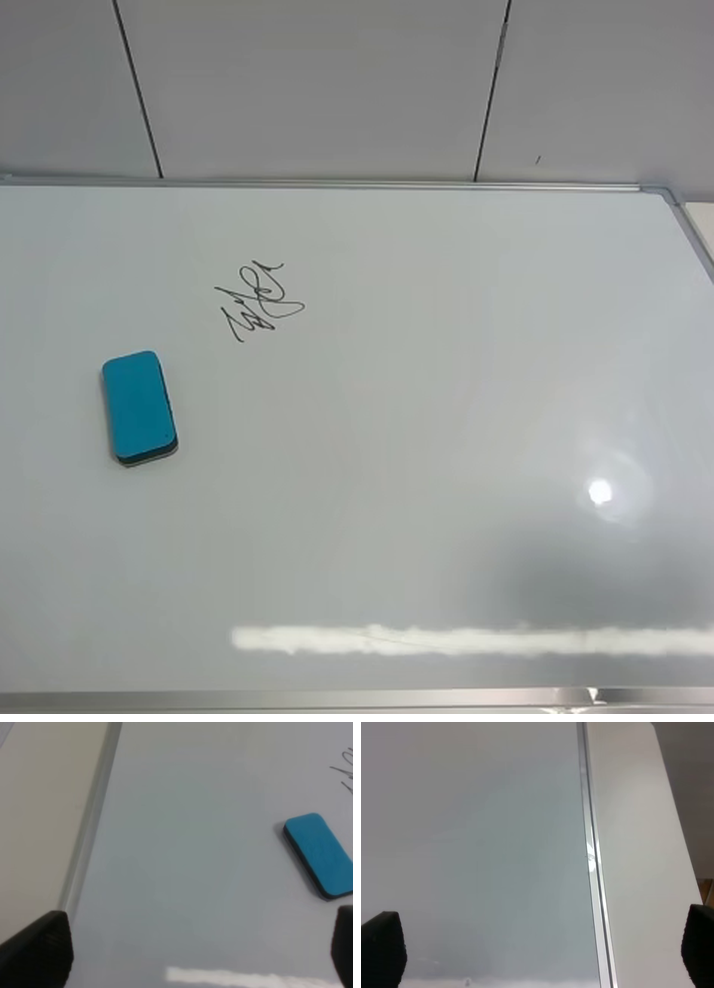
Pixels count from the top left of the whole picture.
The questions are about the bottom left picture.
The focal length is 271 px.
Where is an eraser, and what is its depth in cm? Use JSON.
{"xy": [320, 852], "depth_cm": 35.4}
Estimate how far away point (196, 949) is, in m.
0.315
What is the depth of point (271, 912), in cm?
33.5
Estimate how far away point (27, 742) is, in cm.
46.8
